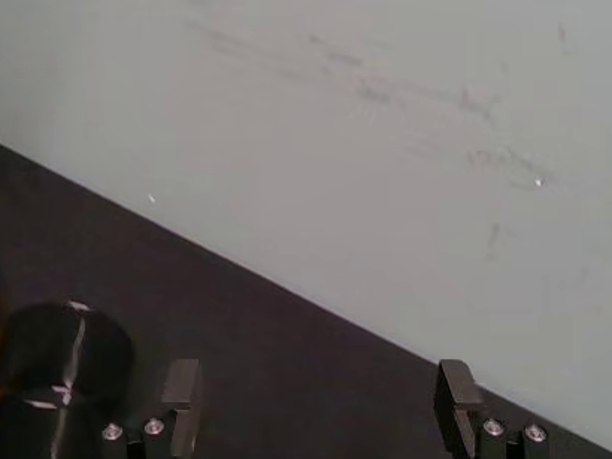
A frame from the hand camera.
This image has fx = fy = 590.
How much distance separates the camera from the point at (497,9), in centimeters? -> 36.1
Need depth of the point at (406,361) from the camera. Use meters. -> 0.441
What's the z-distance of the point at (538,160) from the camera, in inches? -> 15.2
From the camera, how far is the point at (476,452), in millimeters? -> 151
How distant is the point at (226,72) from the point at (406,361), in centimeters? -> 25.4
